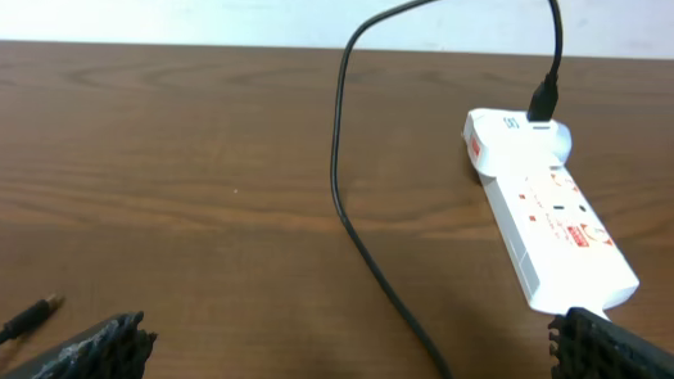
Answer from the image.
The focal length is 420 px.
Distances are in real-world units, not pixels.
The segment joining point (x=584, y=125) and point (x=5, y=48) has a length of seventy-three centimetres.
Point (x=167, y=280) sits twenty-seven centimetres from the camera.
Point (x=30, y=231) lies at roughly thirty centimetres from the camera.
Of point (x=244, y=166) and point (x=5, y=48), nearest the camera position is point (x=244, y=166).
